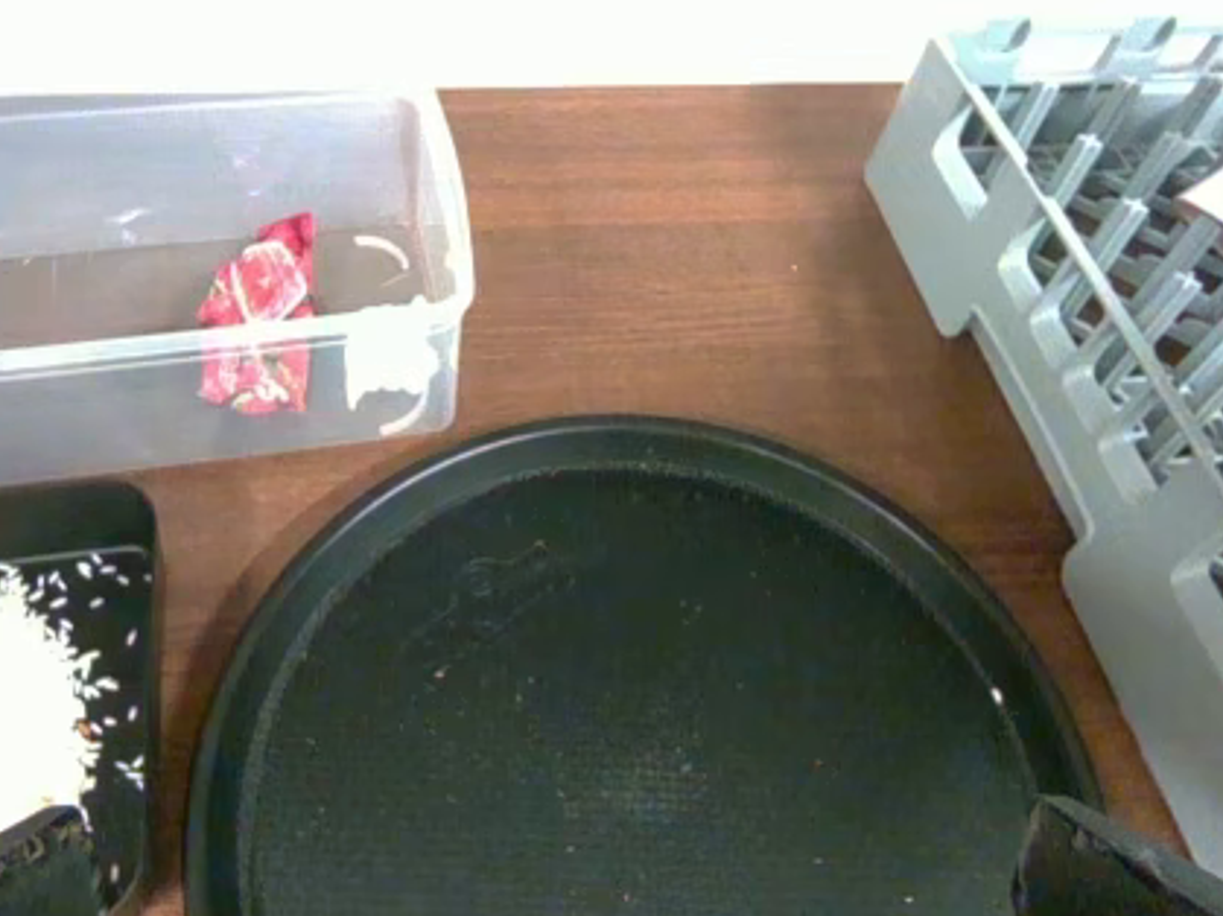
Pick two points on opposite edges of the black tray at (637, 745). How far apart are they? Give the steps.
Real size: about 35.8 cm
Edges: (205, 727), (1069, 727)
Size in the image = 1069 - 205 = 864 px
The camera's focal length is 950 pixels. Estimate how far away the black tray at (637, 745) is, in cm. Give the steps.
Distance = focal length * real size / size in the image = 950 * 35.8 / 864 = 39.4 cm
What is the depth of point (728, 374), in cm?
51.9
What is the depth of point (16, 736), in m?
0.374
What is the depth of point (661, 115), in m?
0.643
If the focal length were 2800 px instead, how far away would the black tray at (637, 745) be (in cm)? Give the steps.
Distance = focal length * real size / size in the image = 2800 * 35.8 / 864 = 116.0 cm
